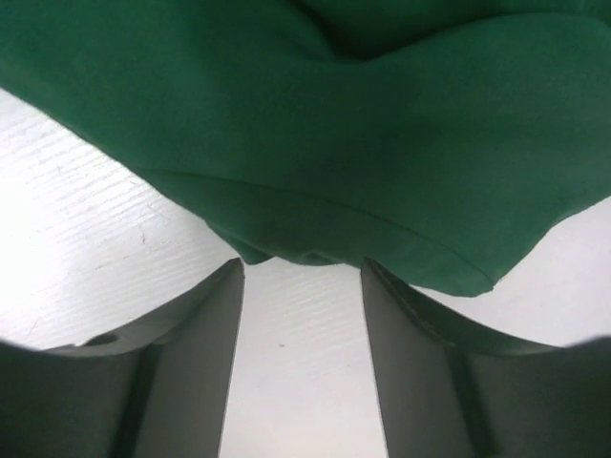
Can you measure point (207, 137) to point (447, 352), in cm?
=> 11 cm.
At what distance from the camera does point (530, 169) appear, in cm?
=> 16 cm.
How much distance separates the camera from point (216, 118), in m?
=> 0.14 m.
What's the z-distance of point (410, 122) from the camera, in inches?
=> 6 in.
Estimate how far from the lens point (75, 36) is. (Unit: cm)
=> 12 cm.
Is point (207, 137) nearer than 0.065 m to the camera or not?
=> Nope.
